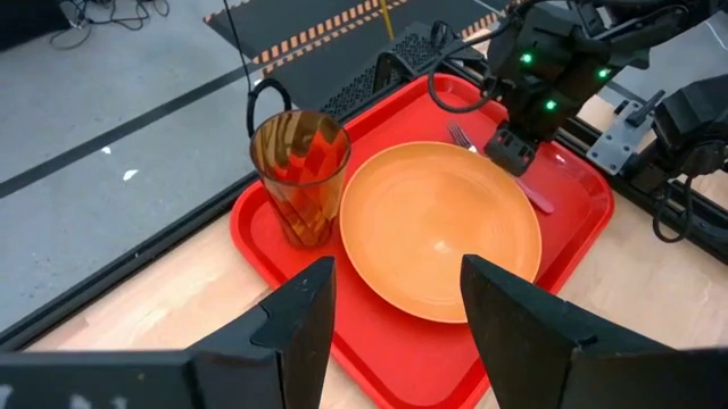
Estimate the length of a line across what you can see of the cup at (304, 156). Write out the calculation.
Physical size ≈ 8.8 cm
Edges: (260, 176), (348, 137)
Size in the image = √((348 − 260)² + (176 − 137)²) = 96 px
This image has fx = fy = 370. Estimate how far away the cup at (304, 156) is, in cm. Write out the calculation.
Distance from the camera = focal length × physical size / size in the image = 370 × 8.8 / 96 = 33.9 cm
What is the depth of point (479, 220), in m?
0.481
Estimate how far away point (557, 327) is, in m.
0.062
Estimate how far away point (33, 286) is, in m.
1.165
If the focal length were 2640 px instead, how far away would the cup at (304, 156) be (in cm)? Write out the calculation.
Distance from the camera = focal length × physical size / size in the image = 2640 × 8.8 / 96 = 242.0 cm
